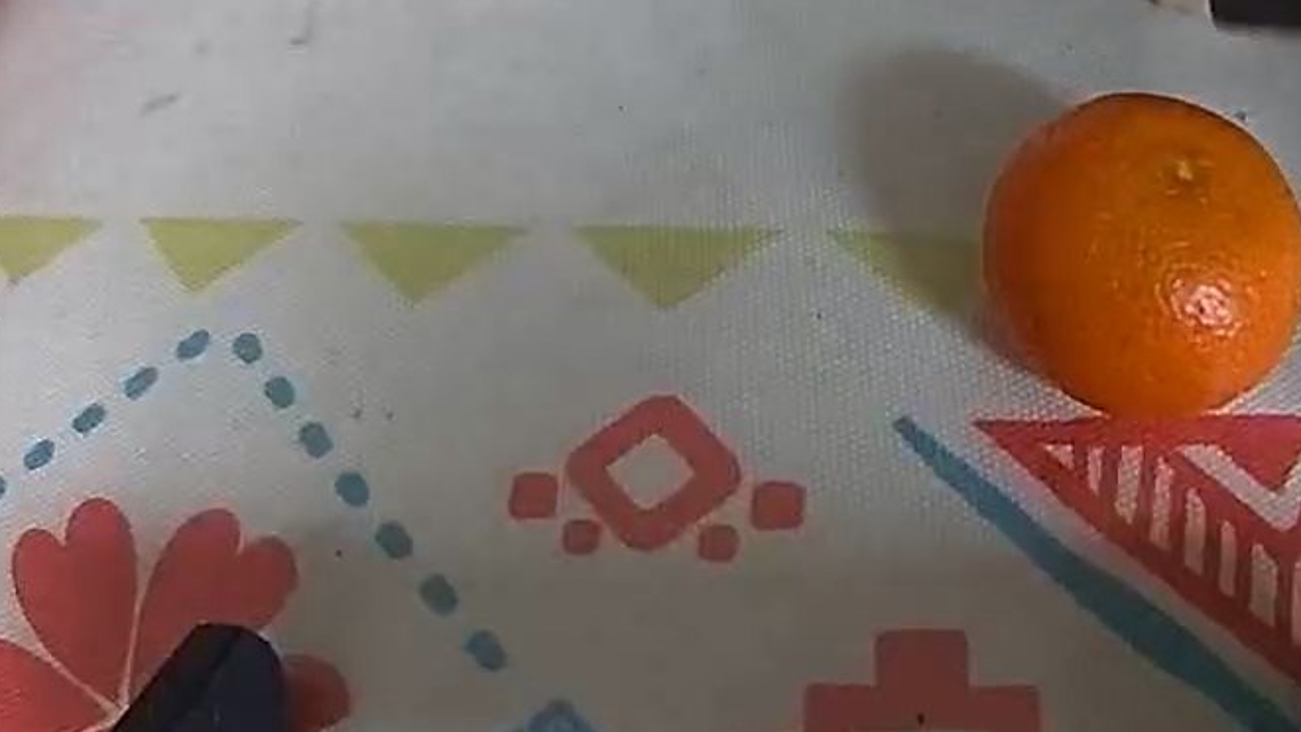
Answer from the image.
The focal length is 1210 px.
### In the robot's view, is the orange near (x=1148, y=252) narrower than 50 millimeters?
yes

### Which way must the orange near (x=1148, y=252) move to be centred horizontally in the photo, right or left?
left

